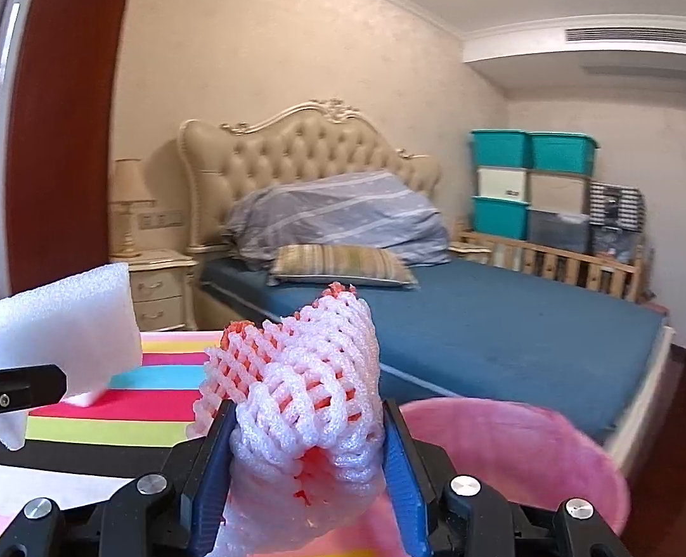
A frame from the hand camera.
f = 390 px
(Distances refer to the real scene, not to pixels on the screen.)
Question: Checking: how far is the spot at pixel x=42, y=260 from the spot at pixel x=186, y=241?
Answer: 138.8 centimetres

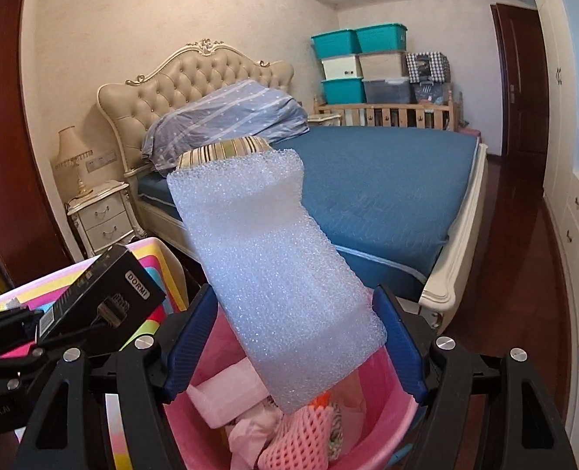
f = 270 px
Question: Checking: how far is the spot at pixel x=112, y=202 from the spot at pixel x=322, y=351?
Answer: 180.6 centimetres

